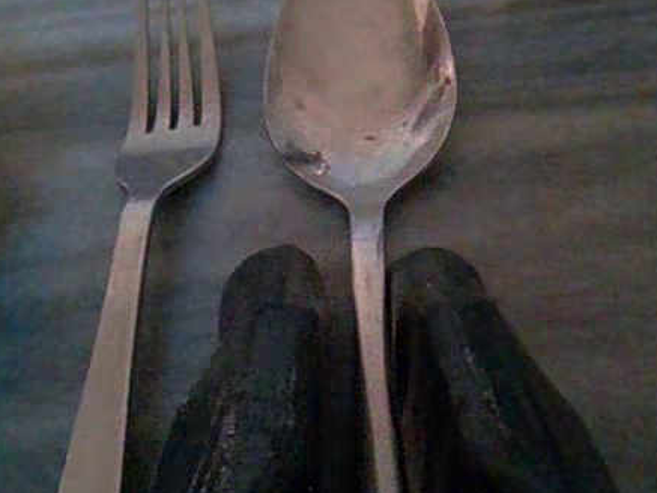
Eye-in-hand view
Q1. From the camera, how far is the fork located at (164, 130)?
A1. 13.1 cm.

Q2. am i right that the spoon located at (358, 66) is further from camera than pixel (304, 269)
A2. Yep.

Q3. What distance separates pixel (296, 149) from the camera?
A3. 12.9 cm.

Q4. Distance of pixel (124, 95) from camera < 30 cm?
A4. Yep.

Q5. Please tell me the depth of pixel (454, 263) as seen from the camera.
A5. 10.1 cm.

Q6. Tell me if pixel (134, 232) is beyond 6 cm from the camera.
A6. Yep.

